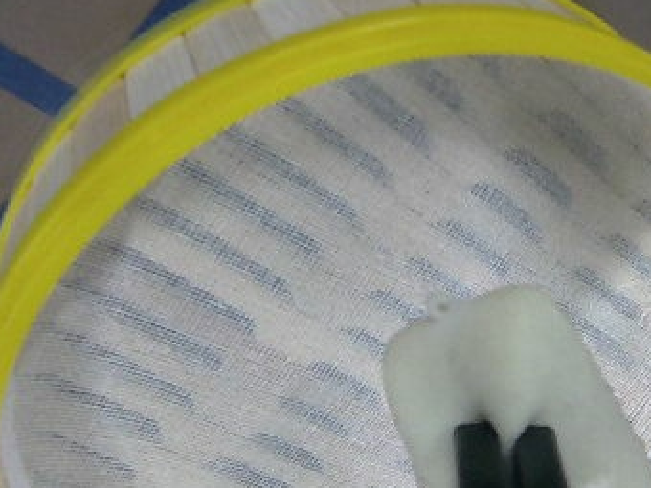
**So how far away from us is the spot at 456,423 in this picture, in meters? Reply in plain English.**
The estimated depth of the spot at 456,423 from the camera is 0.164 m.

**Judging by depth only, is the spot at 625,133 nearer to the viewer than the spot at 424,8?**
no

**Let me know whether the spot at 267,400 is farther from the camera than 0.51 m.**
no

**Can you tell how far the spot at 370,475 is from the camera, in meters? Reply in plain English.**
The spot at 370,475 has a depth from the camera of 0.286 m.

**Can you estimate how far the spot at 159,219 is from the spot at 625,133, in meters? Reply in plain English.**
A string stretched from the spot at 625,133 to the spot at 159,219 would measure 0.126 m.

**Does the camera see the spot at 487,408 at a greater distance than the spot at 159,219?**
no

